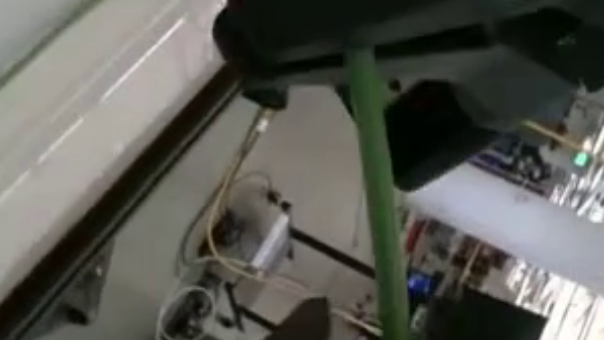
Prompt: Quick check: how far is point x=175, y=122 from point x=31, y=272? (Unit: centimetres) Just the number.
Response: 15.7

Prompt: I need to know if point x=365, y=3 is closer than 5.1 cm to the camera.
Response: No.

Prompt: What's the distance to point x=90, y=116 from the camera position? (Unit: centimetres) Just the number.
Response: 42.2

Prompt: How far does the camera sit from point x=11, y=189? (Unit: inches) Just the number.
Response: 15.0

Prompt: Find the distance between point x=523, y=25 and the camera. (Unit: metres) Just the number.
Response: 0.115

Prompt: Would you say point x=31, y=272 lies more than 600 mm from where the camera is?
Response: No.

